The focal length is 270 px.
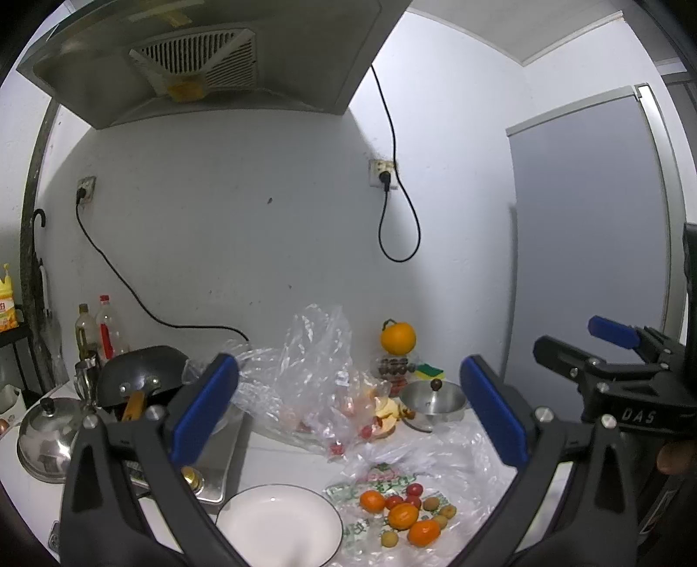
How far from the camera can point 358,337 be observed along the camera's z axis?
787 millimetres

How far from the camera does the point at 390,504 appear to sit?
11.72 inches

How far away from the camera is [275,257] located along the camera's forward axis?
2.324ft

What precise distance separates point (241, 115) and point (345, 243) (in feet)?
1.665

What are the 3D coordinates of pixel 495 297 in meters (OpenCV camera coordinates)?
(0.567, 0.060, 0.912)

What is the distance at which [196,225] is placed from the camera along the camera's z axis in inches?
25.35

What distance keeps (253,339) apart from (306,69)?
735 mm

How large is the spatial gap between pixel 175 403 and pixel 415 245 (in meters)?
0.799

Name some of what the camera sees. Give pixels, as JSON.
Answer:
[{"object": "white plate", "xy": [279, 524]}]

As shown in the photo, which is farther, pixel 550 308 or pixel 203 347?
pixel 203 347

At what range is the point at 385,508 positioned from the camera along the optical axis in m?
0.303

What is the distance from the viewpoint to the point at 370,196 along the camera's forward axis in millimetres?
758

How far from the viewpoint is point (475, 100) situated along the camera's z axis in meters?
0.832

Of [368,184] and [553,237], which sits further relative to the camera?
[368,184]

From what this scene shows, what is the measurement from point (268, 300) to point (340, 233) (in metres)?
0.274

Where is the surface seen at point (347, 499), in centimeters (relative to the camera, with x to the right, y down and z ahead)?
(0.1, 34.4, 32.0)

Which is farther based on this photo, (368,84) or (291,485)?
(368,84)

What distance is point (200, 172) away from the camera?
2.067 ft
